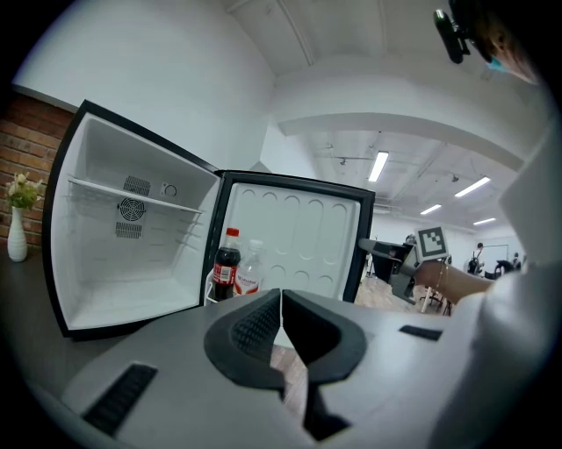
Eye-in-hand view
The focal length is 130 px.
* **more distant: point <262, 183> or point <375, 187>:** Point <375, 187>
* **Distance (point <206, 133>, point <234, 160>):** 324 mm
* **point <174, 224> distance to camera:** 432 mm
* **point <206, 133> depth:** 774 mm
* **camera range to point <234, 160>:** 1054 mm
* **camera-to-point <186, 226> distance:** 412 mm
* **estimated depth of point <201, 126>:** 723 mm
